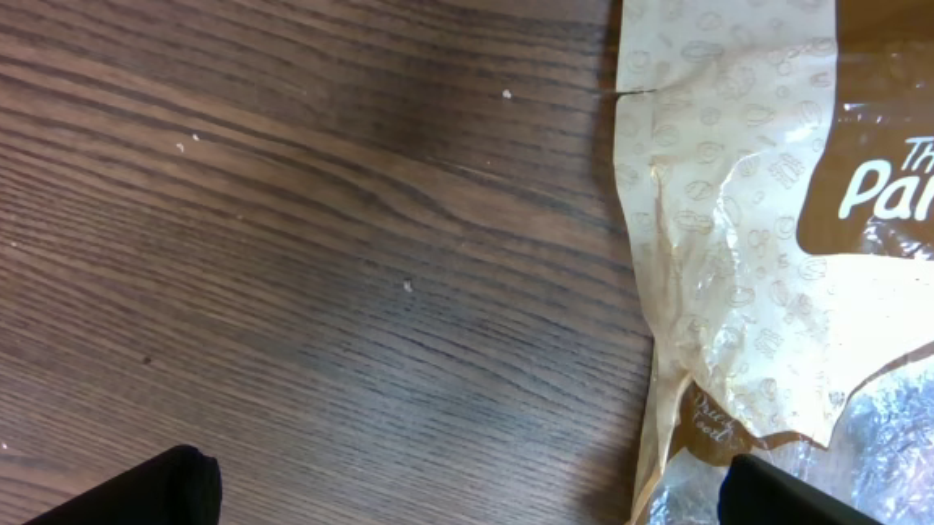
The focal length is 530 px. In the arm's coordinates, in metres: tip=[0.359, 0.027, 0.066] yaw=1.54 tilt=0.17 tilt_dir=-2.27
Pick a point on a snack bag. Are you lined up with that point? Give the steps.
Snack bag: pixel (798, 148)
Spot straight below the gripper: (493, 322)
Gap right in the image ≈ 0.066 m
Gap up in the image ≈ 0.056 m
Image right, in the arm's axes = (cos(yaw), sin(yaw)) = (cos(1.54), sin(1.54)) = (0.031, 1.000)
Image up, in the arm's axes = (-sin(yaw), cos(yaw)) = (-1.000, 0.031)
Move = gap right × image right + gap up × image up = 0.066 × (0.031, 1.000) + 0.056 × (-1.000, 0.031) = (-0.054, 0.068) m
Target = tip + move = (0.359, 0.027) + (-0.054, 0.068) = (0.305, 0.095) m
Length of the move = √((-0.054)² + 0.068²) = 0.087 m
Lined up (within 0.02 m)? 0.087 ≥ 0.02, so no
